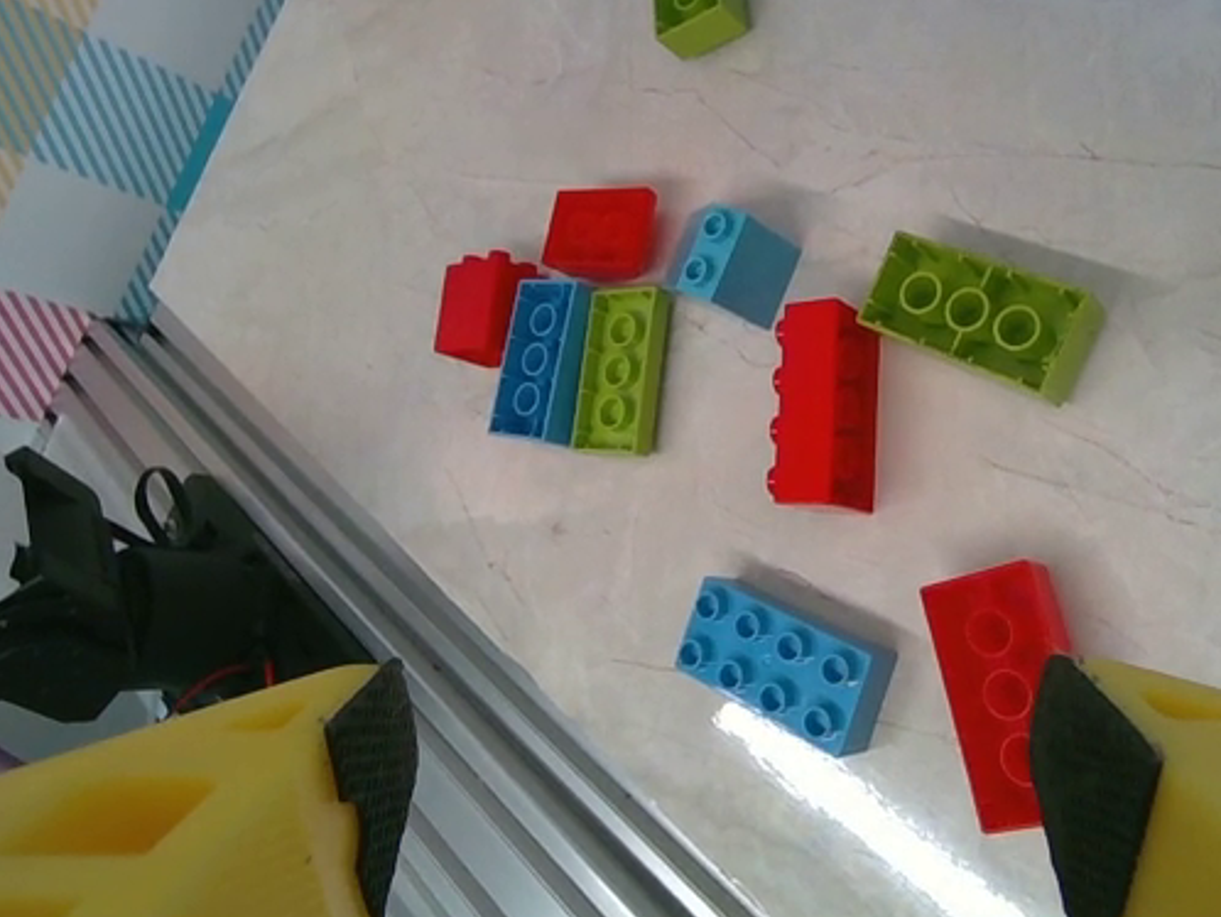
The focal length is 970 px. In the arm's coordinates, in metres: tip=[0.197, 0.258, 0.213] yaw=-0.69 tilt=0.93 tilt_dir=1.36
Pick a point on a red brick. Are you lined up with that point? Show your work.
Red brick: pixel (1001, 690)
Spot straight below the gripper: (1127, 690)
Error right in the picture ≈ -0.028 m
Error up in the picture ≈ 0.001 m
Picture right, in the arm's axes = (cos(yaw), sin(yaw)) = (cos(-0.69), sin(-0.69)) = (0.771, -0.637)
Picture up, in the arm's axes = (-sin(yaw), cos(yaw)) = (0.637, 0.771)
Move = error right × picture right + error up × picture up = -0.028 × (0.771, -0.637) + 0.001 × (0.637, 0.771) = (-0.021, 0.019) m
Goal = tip + move = (0.197, 0.258) + (-0.021, 0.019) = (0.176, 0.277) m
Length of the move = √((-0.021)² + 0.019²) = 0.028 m
Lined up (within 0.02 m)? 0.028 ≥ 0.02, so no
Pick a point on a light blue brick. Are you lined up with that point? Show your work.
Light blue brick: pixel (785, 663)
Spot straight below the gripper: (1127, 690)
Error right in the picture ≈ -0.092 m
Error up in the picture ≈ 0.009 m
Picture right, in the arm's axes = (cos(yaw), sin(yaw)) = (cos(-0.69), sin(-0.69)) = (0.771, -0.637)
Picture up, in the arm's axes = (-sin(yaw), cos(yaw)) = (0.637, 0.771)
Move = error right × picture right + error up × picture up = -0.092 × (0.771, -0.637) + 0.009 × (0.637, 0.771) = (-0.065, 0.066) m
Goal = tip + move = (0.197, 0.258) + (-0.065, 0.066) = (0.132, 0.324) m
Length of the move = √((-0.065)² + 0.066²) = 0.093 m
Lined up (within 0.02 m)? 0.093 ≥ 0.02, so no
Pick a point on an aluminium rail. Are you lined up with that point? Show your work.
Aluminium rail: pixel (422, 665)
Spot straight below the gripper: (1127, 690)
Error right in the picture ≈ -0.278 m
Error up in the picture ≈ 0.010 m
Picture right, in the arm's axes = (cos(yaw), sin(yaw)) = (cos(-0.69), sin(-0.69)) = (0.771, -0.637)
Picture up, in the arm's axes = (-sin(yaw), cos(yaw)) = (0.637, 0.771)
Move = error right × picture right + error up × picture up = -0.278 × (0.771, -0.637) + 0.010 × (0.637, 0.771) = (-0.208, 0.185) m
Goal = tip + move = (0.197, 0.258) + (-0.208, 0.185) = (-0.011, 0.443) m
Length of the move = √((-0.208)² + 0.185²) = 0.278 m
Lined up (within 0.02 m)? 0.278 ≥ 0.02, so no
